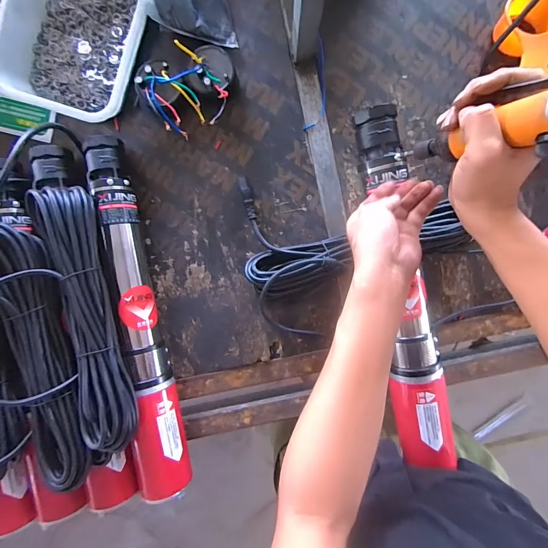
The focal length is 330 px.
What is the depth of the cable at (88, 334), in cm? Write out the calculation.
Opposite edges: (56, 187), (120, 451)
True size ≈ 35.6 cm
Apparent size = √((120 - 56)² + (451 - 187)²) = 272 px
Distance = focal length × true size / apparent size = 330 × 35.6 / 272 = 43.2 cm
